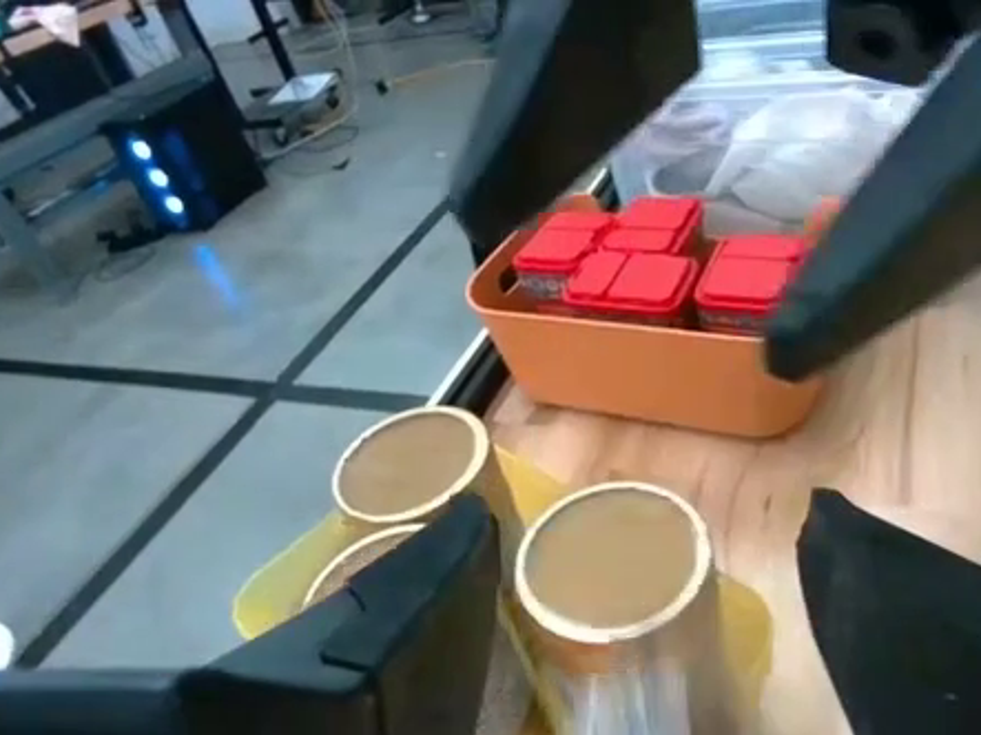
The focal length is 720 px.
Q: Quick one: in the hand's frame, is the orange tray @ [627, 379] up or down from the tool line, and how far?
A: It's 6.3 cm down in the gripper's frame.
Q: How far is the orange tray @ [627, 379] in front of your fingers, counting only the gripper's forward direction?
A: Close to 27.1 cm.
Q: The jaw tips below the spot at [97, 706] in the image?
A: No.
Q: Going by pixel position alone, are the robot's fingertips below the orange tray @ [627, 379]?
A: Yes.
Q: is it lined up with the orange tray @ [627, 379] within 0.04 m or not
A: No
